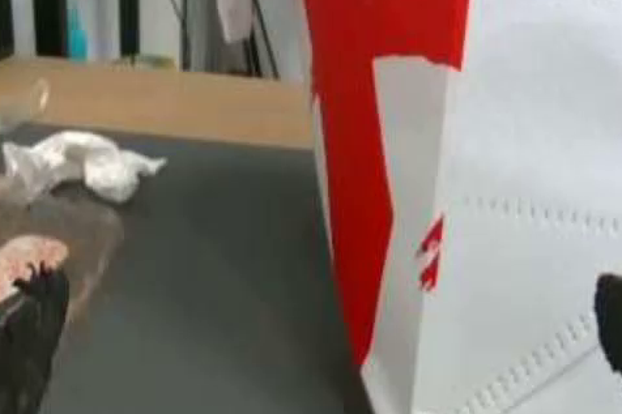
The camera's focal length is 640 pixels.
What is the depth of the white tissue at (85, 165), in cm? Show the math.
Physical size ≈ 12.3 cm
Edges: (5, 162), (159, 169)
Apparent size = sqrt((159 - 5)^2 + (169 - 162)^2) = 154 px
Distance from the camera = focal length * physical size / apparent size = 640 * 12.3 / 154 = 51.1 cm
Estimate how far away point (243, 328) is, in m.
0.359
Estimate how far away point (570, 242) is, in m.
0.234
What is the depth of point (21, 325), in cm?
10.7
